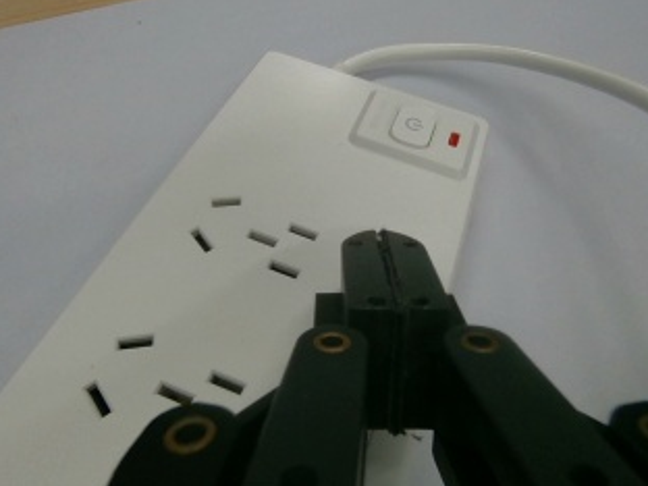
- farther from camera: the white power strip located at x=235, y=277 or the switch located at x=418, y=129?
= switch
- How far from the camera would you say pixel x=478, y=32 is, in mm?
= 225
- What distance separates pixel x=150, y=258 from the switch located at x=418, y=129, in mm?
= 89
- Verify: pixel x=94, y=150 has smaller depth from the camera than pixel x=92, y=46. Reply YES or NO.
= YES
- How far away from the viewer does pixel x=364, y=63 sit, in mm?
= 188
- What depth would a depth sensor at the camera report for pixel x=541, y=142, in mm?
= 186
